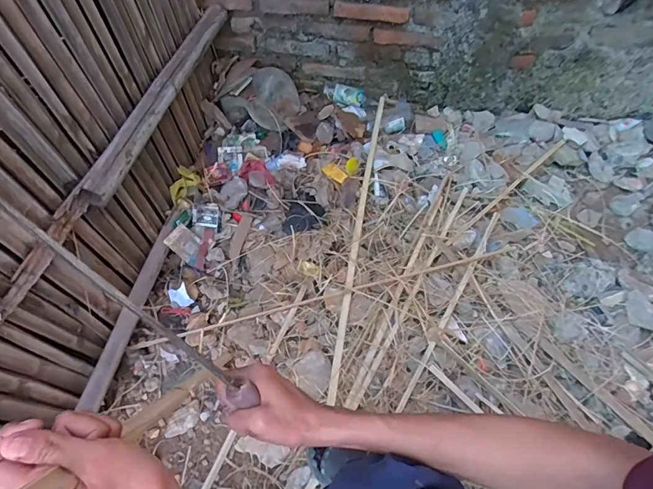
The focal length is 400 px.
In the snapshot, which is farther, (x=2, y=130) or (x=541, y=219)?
(x=541, y=219)

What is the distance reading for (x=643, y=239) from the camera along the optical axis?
111.5cm

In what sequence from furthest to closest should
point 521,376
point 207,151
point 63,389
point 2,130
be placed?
point 207,151
point 521,376
point 63,389
point 2,130

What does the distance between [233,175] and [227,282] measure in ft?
1.126

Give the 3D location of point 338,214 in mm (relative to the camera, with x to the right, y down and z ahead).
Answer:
(31, -87, 1145)

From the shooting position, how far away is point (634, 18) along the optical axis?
3.914 ft

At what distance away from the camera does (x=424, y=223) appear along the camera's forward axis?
3.675 ft

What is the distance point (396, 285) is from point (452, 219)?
281 mm

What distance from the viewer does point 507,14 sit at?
114.8cm

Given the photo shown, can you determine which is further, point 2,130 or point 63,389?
point 63,389

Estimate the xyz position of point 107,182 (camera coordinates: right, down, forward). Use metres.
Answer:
(-0.461, -0.131, 0.803)

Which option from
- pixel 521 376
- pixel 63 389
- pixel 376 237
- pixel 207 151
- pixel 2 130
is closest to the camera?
pixel 2 130

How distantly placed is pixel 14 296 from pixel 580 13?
1548 millimetres

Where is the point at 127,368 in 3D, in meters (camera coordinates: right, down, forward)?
(-0.503, 0.312, 0.964)

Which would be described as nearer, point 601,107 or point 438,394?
point 438,394

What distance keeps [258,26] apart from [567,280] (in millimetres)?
1217

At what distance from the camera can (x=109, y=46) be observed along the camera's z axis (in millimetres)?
838

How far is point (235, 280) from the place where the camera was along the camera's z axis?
1.096 metres

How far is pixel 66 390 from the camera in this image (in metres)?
0.815

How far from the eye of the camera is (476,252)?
1.063m

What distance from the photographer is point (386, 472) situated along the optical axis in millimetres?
368

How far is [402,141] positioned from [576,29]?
1.847ft

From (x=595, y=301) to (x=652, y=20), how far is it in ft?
2.795
